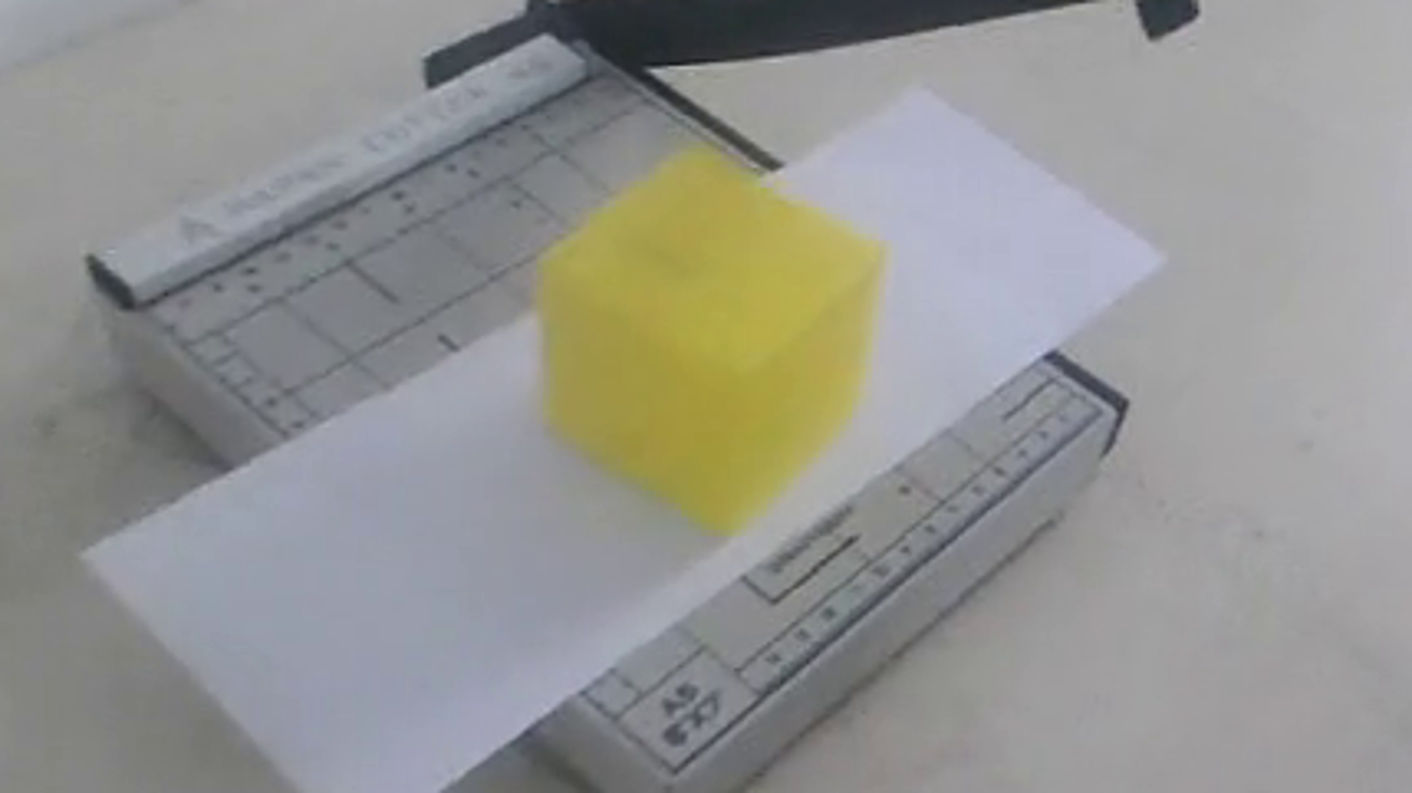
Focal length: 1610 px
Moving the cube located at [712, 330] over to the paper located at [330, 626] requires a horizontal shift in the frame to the left.
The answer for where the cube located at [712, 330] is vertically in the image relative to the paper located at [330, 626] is up.
